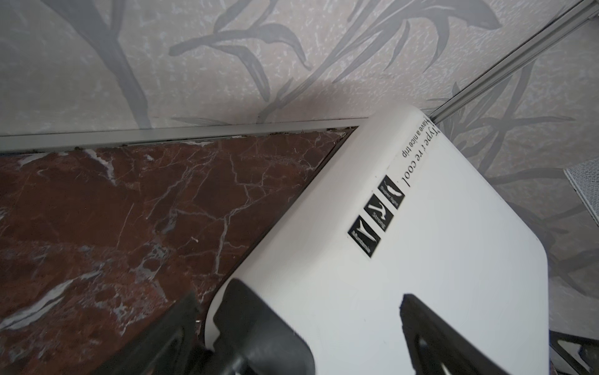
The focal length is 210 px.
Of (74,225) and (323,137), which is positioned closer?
(74,225)

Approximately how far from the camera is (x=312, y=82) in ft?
1.317

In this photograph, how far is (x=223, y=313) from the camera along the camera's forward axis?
5.11 inches

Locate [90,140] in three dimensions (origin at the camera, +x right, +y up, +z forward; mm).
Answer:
(-315, 66, 317)

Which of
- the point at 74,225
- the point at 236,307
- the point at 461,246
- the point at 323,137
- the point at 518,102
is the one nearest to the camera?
the point at 236,307

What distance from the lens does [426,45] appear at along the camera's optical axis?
41.1 cm

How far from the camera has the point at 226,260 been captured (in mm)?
325

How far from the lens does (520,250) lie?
10.47 inches

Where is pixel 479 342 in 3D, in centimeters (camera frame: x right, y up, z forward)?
(16.4, -13.2, 19.1)

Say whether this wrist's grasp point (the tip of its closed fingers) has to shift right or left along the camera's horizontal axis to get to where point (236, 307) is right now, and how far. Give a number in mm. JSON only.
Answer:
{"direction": "left", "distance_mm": 37}

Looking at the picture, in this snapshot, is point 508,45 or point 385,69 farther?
point 508,45

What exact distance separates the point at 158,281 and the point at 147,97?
0.817 feet

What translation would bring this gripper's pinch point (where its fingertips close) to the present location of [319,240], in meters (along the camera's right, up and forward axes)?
(0.016, 0.013, 0.064)

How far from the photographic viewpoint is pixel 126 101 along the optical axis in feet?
1.014

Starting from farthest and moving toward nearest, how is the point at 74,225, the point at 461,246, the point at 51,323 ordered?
the point at 74,225
the point at 51,323
the point at 461,246

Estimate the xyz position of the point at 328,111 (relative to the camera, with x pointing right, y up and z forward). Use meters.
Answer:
(0.071, 0.168, 0.503)

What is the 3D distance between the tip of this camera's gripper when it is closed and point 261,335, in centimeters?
4.9

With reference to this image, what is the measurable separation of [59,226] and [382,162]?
1.318ft

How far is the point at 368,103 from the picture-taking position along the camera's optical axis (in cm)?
53.4

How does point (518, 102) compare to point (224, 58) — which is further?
point (518, 102)

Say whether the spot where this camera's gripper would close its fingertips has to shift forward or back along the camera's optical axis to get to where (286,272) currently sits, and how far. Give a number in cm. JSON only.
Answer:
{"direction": "forward", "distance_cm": 4.8}

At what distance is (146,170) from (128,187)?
0.110 ft

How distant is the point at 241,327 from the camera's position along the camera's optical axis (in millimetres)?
125

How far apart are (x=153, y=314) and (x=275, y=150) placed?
11.92 inches

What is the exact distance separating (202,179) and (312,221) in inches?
10.17

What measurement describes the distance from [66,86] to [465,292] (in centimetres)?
50.3

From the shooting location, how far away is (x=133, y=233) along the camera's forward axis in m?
0.295
